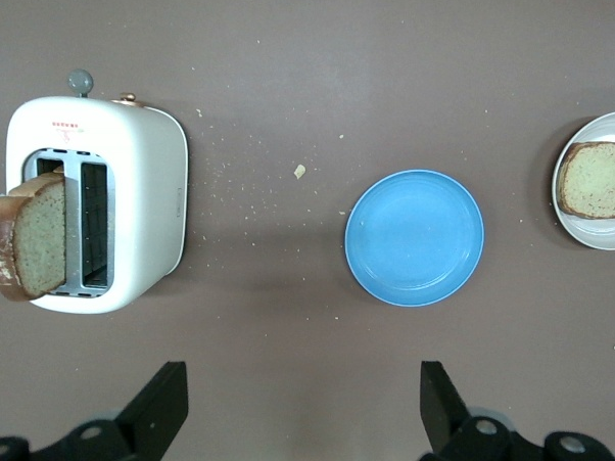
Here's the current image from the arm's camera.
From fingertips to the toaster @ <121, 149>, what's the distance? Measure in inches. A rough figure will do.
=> about 13 inches
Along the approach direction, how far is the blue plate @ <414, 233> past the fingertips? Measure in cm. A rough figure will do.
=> about 41 centimeters
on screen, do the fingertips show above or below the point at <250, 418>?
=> above
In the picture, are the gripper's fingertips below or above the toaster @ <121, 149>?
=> below
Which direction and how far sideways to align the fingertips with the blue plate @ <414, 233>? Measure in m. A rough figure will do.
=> right 0.13 meters
